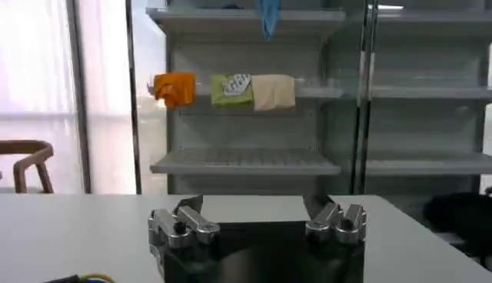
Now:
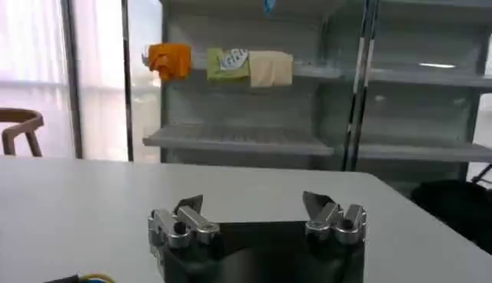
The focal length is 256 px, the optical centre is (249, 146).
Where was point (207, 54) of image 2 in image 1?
[211, 81]
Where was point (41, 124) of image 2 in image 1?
[51, 154]
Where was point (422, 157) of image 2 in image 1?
[431, 172]
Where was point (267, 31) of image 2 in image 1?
[268, 55]
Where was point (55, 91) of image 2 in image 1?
[64, 120]
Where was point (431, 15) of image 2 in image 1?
[428, 32]
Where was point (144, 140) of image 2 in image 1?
[152, 167]
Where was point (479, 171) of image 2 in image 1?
[491, 183]
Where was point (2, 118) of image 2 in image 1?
[14, 150]
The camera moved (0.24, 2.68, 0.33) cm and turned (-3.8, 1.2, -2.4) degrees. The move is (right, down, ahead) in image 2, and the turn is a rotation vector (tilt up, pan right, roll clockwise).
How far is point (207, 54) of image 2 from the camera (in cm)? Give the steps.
Same point in image 1: (211, 81)
Lens distortion: small
With the camera's turn undone = (211, 81) rotated by (3.8, -1.2, 2.4) degrees = (208, 61)
Disparity in y = 61 - 54 = 7 px, too small to triangulate
Depth by eye ≈ 112.0 cm
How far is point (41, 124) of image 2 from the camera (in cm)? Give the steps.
Same point in image 1: (51, 154)
Lens distortion: small
With the camera's turn undone = (51, 154) rotated by (3.8, -1.2, 2.4) degrees = (42, 128)
Disparity in y = 128 - 124 = 4 px, too small to triangulate
Depth by eye ≈ 152.8 cm
